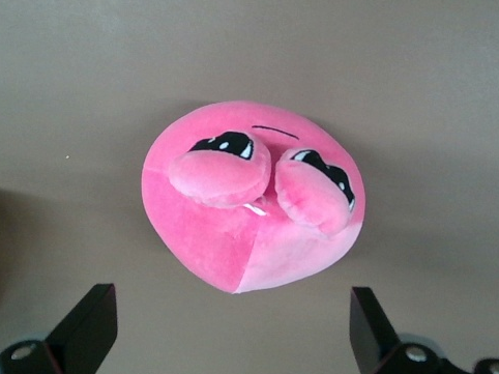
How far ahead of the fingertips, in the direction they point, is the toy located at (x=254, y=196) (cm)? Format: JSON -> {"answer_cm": 6.3}
